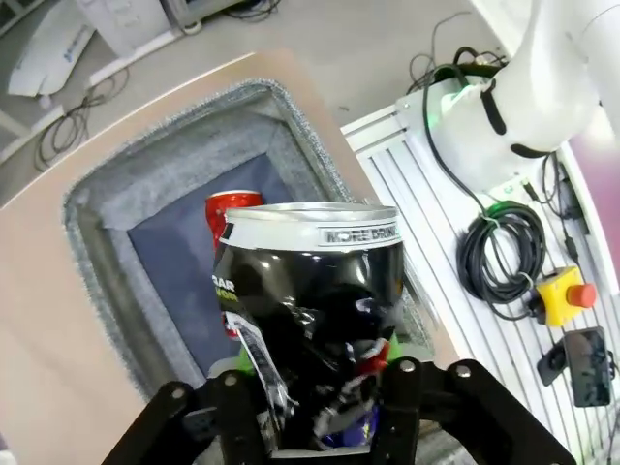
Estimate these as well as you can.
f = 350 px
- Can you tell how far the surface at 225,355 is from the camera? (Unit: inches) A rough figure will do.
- 13 inches
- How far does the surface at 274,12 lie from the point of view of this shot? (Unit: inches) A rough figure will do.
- 51 inches
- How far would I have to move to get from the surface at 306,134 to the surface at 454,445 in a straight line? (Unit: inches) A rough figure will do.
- 12 inches
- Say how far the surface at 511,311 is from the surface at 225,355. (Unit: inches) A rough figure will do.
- 17 inches
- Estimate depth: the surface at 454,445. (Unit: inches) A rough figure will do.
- 10 inches
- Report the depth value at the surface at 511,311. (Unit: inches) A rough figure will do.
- 19 inches
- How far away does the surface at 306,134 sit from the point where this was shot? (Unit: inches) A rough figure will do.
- 11 inches
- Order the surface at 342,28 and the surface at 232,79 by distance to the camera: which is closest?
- the surface at 232,79
